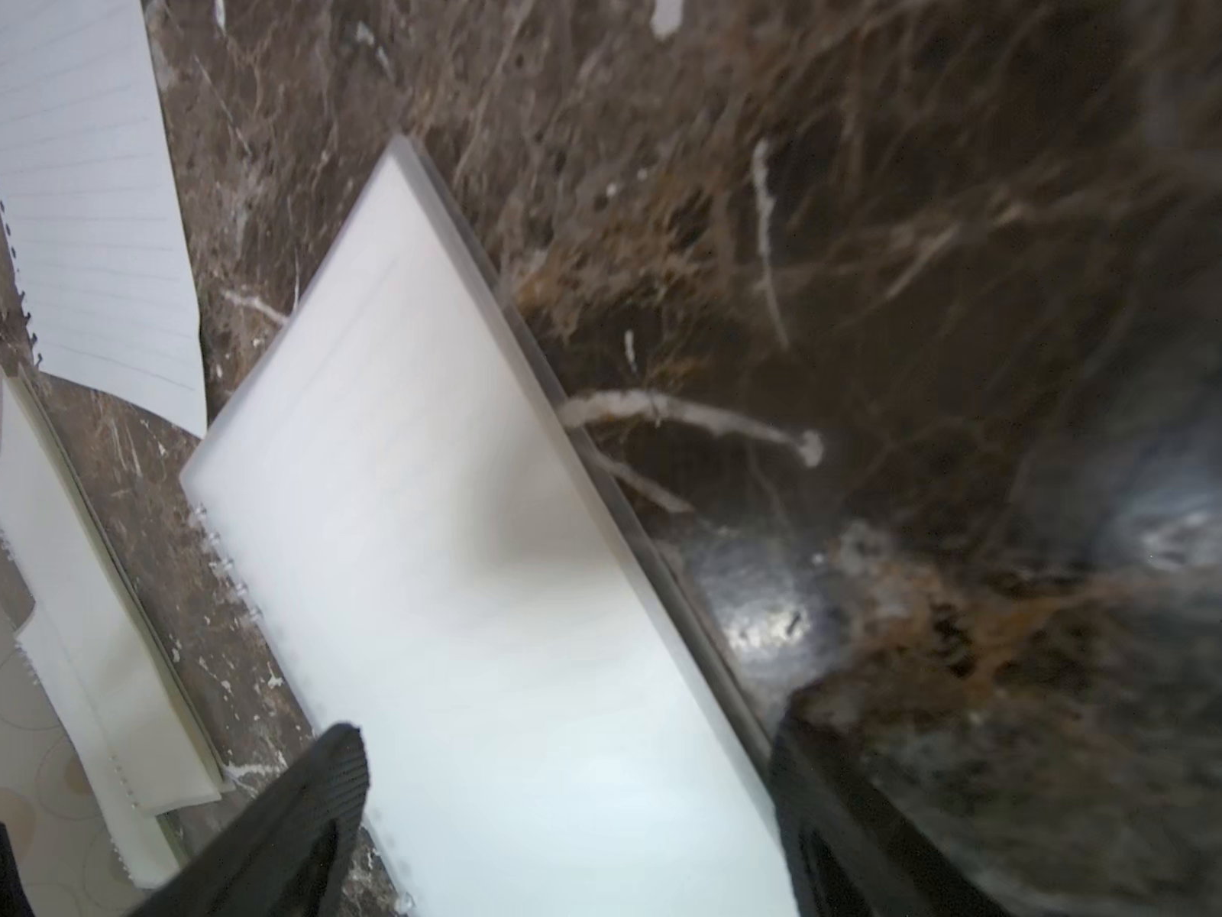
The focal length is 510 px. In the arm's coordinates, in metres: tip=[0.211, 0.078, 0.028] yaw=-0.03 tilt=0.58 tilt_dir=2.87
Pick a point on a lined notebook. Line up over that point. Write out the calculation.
Lined notebook: at (54, 62)
Going straight down, the gripper lands at: (622, 678)
Error right in the image ≈ -0.228 m
Error up in the image ≈ 0.140 m
Image right, in the arm's axes = (cos(yaw), sin(yaw)) = (cos(-0.03), sin(-0.03)) = (1.000, -0.030)
Image up, in the arm's axes = (-sin(yaw), cos(yaw)) = (0.030, 1.000)
Move = error right × image right + error up × image up = -0.228 × (1.000, -0.030) + 0.140 × (0.030, 1.000) = (-0.224, 0.147) m
Target = tip + move = (0.211, 0.078) + (-0.224, 0.147) = (-0.013, 0.225) m
Length of the move = √((-0.224)² + 0.147²) = 0.268 m
Lined up before the move (within 0.02 m)? 0.268 ≥ 0.02, so no
